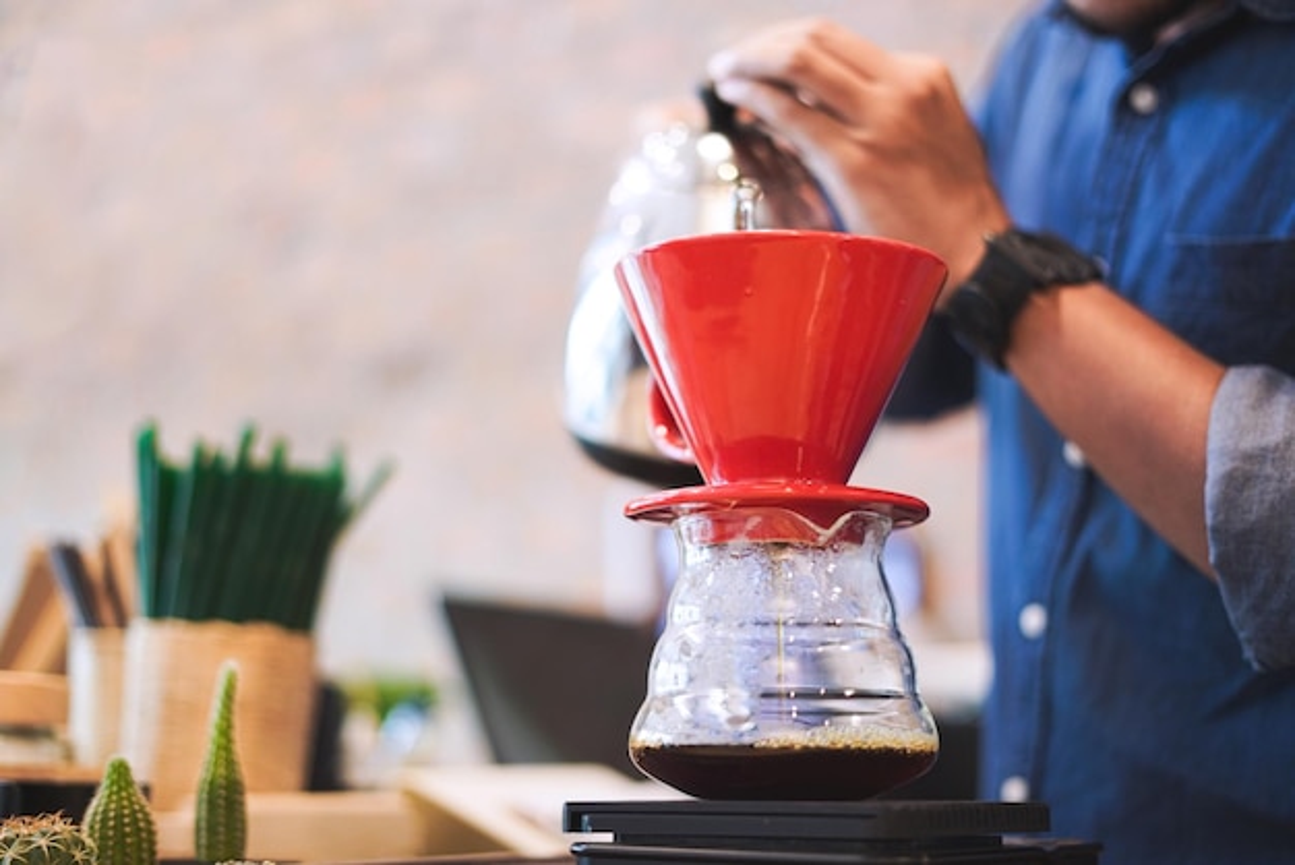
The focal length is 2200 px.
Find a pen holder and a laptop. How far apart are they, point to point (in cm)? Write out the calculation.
Pen holder: at (191, 692), depth: about 106.9 cm
Laptop: at (551, 679), depth: about 149.8 cm
Difference in the image plane: about 16.2 cm
Depth difference = 149.8 - 106.9 = 42.9 cm
Distance = sqrt(difference in the image plane^2 + depth difference^2) = sqrt(16.2^2 + 42.9^2) = 45.9 cm
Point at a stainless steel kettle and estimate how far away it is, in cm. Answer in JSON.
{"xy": [650, 216], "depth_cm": 107.6}
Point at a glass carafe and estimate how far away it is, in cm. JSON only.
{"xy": [782, 663], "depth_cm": 78.9}
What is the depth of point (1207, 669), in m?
1.09
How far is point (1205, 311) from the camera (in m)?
1.12
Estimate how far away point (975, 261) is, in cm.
103.9
